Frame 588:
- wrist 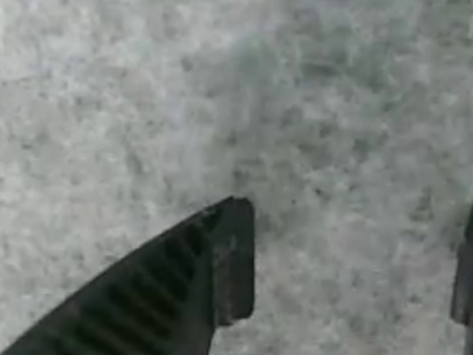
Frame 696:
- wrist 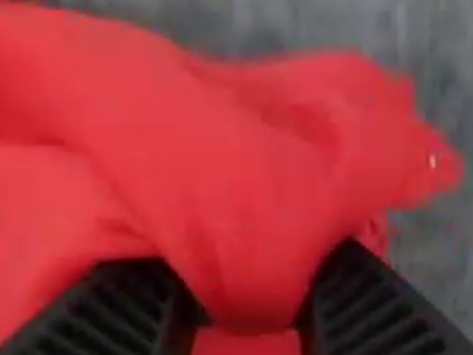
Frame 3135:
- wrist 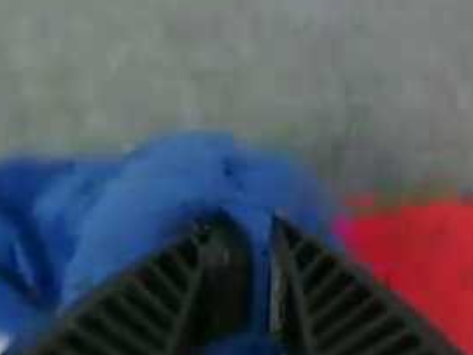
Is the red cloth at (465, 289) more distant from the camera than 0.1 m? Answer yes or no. yes
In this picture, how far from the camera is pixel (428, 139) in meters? 0.357 m
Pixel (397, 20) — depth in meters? 0.383 m
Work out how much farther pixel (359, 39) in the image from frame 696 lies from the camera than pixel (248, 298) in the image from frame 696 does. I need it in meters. 0.147 m
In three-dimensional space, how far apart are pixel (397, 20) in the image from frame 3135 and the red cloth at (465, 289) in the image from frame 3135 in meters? 0.145 m
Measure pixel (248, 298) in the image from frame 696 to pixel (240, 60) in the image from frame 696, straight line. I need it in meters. 0.148 m
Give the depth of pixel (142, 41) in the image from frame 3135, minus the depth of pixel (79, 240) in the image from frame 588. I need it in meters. 0.222 m
